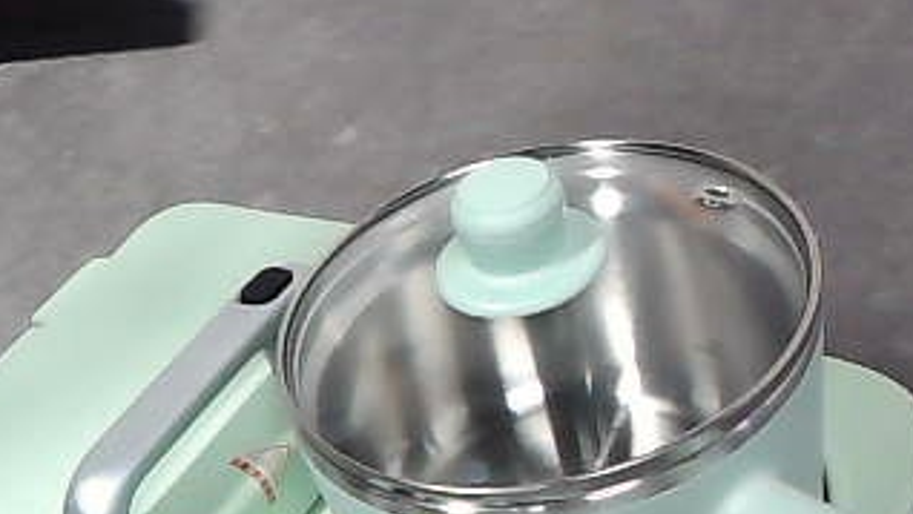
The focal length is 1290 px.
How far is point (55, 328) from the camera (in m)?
0.555
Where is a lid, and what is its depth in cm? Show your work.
Location: (555, 325)
Edge pixels: (296, 406), (817, 254)
Size in the image = √((817 - 296)² + (406 - 254)²) = 543 px
Physical size ≈ 15.3 cm
Depth = focal length · physical size / size in the image = 1290 · 15.3 / 543 = 36.3 cm
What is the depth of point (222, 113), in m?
0.837
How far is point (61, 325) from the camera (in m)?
0.555
